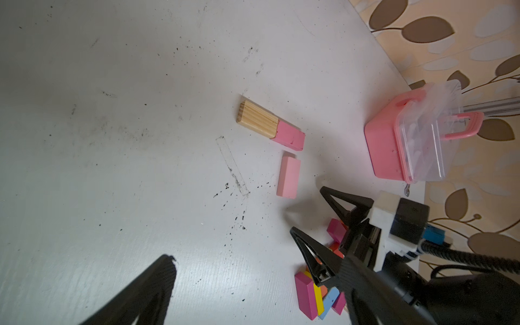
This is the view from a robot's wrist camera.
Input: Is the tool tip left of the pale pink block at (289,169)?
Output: Yes
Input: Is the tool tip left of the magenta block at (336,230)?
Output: Yes
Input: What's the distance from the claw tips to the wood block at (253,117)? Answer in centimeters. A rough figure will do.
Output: ~19 centimeters
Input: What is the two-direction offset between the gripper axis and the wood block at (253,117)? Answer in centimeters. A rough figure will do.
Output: 1 centimeter to the left, 3 centimeters up
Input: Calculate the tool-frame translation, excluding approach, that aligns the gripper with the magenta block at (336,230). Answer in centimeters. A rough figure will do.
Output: 15 centimeters to the right, 18 centimeters down
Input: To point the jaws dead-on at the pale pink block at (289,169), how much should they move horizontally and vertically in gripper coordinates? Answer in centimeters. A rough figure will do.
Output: 5 centimeters to the right, 5 centimeters down
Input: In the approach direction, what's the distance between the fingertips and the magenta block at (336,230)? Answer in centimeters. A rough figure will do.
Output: ~19 centimeters
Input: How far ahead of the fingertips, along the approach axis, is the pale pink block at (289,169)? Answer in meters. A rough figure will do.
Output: ~0.19 meters
